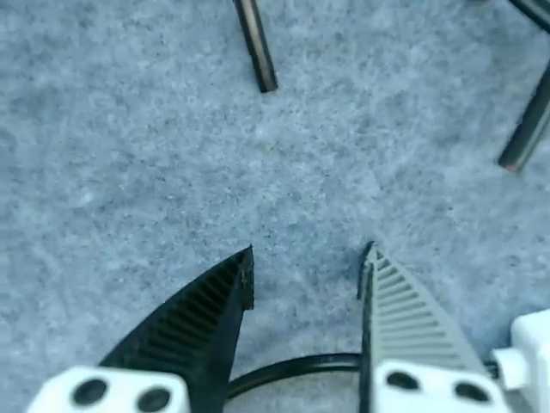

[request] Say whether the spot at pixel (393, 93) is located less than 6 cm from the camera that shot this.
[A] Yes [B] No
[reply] [B]
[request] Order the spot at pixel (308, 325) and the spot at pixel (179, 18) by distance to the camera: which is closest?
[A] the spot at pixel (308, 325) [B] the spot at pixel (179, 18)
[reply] [B]
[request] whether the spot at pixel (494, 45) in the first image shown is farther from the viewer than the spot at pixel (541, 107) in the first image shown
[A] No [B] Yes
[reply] [B]
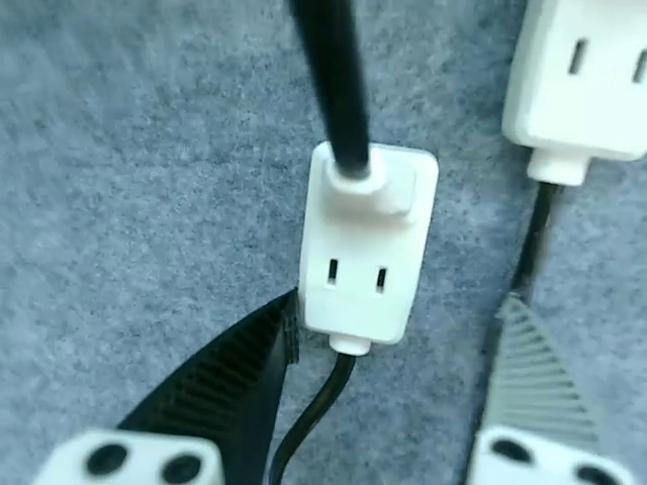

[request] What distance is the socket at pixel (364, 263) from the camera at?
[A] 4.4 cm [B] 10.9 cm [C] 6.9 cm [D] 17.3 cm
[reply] [B]
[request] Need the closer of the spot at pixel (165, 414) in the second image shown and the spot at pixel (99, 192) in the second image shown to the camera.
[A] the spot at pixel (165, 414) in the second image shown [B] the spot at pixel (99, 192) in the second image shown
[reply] [A]
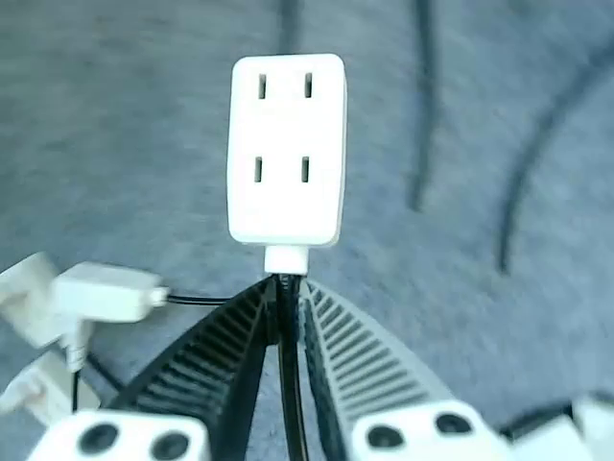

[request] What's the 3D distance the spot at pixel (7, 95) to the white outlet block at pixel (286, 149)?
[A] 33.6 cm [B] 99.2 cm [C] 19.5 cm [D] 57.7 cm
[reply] [C]
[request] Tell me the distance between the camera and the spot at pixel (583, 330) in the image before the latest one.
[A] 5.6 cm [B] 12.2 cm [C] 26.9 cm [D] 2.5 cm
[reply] [B]
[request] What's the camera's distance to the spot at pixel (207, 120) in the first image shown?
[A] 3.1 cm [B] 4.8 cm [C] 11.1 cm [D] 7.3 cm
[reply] [C]
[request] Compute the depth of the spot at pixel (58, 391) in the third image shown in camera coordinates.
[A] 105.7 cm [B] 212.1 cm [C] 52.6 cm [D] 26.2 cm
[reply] [D]
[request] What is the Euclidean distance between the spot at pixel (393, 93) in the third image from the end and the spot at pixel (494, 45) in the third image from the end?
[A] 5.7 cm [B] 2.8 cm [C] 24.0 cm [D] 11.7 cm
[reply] [B]
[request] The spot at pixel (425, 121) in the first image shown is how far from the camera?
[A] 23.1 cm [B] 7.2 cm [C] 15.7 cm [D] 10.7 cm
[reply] [D]
